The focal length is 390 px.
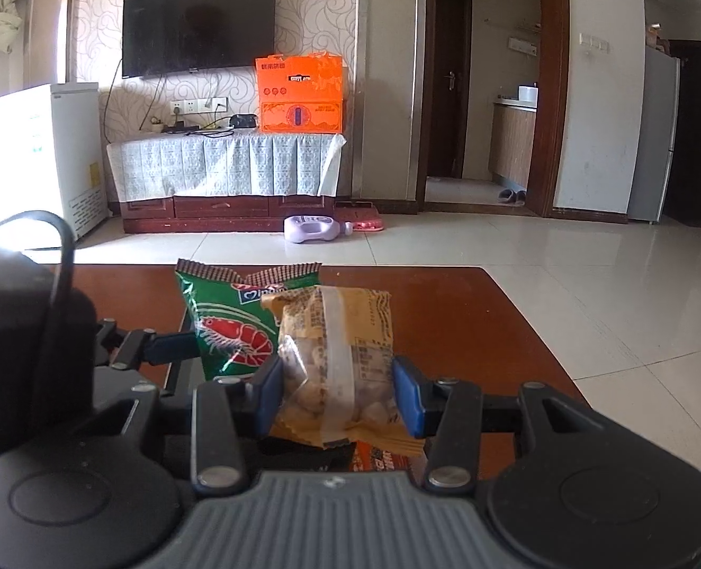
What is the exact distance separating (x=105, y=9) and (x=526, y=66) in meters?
3.733

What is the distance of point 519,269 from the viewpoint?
1772mm

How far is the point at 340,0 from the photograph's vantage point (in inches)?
74.41

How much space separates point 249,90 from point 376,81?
0.753 meters

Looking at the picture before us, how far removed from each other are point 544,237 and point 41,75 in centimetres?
354.5

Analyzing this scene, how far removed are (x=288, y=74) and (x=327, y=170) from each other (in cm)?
51.2

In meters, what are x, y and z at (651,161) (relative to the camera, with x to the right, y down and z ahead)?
(2.602, -1.019, 2.543)

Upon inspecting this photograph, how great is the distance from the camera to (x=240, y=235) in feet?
6.573

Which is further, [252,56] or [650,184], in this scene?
[650,184]

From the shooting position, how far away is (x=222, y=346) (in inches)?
9.36

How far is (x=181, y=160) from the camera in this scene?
1821 millimetres

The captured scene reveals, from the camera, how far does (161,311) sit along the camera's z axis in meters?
0.426

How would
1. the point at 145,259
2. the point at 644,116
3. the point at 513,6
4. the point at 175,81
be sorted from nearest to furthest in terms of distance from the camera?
1. the point at 145,259
2. the point at 175,81
3. the point at 644,116
4. the point at 513,6

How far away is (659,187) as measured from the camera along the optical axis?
8.726 ft

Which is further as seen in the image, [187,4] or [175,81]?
[175,81]

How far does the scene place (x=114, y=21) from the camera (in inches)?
69.54

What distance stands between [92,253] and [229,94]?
1208mm

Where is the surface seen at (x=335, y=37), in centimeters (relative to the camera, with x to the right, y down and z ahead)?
(-7.1, -144.3, 199.4)

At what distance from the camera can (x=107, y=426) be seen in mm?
71

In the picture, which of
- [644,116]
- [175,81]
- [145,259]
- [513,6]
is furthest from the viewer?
[513,6]

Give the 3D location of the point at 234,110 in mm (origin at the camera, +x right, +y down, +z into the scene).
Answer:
(-687, -1037, 2130)

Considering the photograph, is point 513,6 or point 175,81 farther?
point 513,6

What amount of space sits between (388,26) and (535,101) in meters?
1.522
